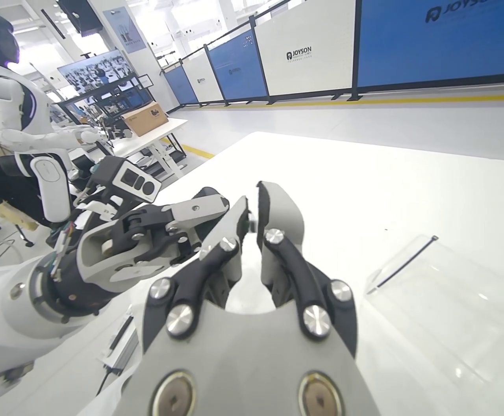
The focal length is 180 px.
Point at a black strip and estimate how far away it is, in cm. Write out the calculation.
Pixel: (419, 251)
Opposite edges: (377, 287), (436, 236)
Span in pixels = sqrt((436 - 377)**2 + (287 - 236)**2) = 78 px
True span ~ 10.0 cm
Distance from the camera = focal length * true span / span in pixels = 180 * 10.0 / 78 = 23.1 cm
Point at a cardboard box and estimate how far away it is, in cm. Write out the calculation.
Pixel: (142, 120)
Opposite edges: (129, 126), (162, 109)
Span in pixels = sqrt((162 - 129)**2 + (126 - 109)**2) = 37 px
True span ~ 29.5 cm
Distance from the camera = focal length * true span / span in pixels = 180 * 29.5 / 37 = 143.5 cm
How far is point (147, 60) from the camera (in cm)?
370.2
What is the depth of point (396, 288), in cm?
20.9
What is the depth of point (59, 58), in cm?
322.2
